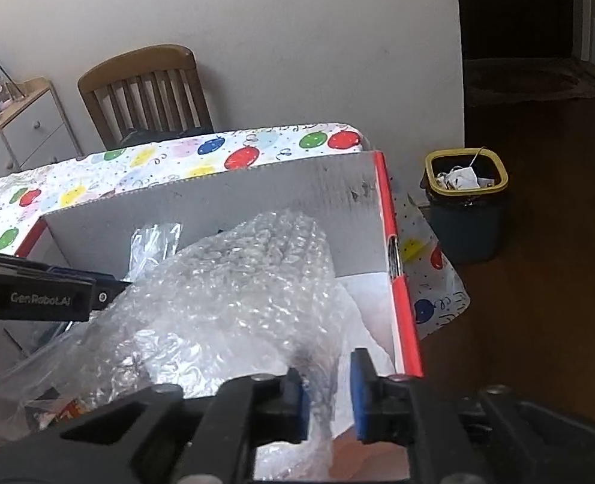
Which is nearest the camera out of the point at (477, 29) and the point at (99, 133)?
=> The point at (99, 133).
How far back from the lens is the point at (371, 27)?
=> 1.10 metres.
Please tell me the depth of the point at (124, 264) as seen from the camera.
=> 0.35 metres.
